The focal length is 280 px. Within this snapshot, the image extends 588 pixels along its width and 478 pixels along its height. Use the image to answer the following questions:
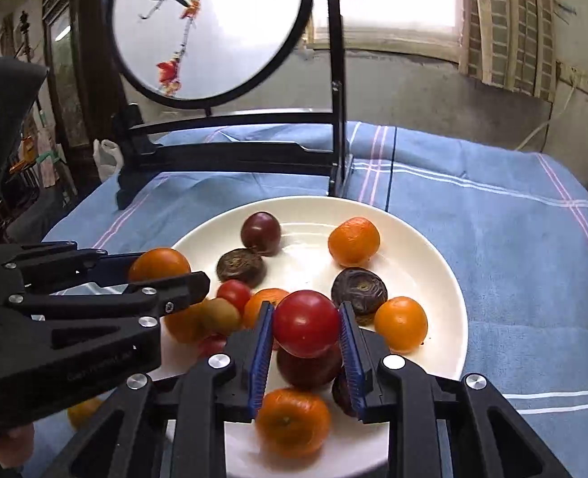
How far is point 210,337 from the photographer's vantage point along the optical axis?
0.179 meters

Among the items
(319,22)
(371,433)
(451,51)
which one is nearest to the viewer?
(371,433)

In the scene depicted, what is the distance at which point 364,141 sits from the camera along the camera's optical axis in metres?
0.441

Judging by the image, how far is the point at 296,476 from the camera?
10.5 cm

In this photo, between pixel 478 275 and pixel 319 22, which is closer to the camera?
pixel 478 275

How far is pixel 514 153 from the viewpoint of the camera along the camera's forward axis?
394 millimetres

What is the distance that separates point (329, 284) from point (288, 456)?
5.77 inches

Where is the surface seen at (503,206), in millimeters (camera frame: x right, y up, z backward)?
(283, 44, -295)

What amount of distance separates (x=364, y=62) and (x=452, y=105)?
13.54 inches

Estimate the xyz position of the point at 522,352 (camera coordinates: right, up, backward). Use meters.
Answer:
(0.187, -0.094, -0.156)

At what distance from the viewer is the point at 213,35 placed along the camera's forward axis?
0.827 ft

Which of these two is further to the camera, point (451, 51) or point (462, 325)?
point (451, 51)

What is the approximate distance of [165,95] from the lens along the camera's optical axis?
1.036 ft

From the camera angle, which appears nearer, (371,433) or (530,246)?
(371,433)

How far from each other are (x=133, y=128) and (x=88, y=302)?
395mm

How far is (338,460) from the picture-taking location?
0.381 ft

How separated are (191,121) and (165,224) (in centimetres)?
14.3

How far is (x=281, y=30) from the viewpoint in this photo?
0.237 meters

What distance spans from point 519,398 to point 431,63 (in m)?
0.958

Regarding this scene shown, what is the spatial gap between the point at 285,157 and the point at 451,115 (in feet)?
2.641

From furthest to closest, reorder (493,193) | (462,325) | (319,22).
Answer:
(319,22) → (493,193) → (462,325)

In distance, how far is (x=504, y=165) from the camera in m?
0.370

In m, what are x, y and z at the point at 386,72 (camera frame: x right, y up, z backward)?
(0.313, 0.575, -0.790)
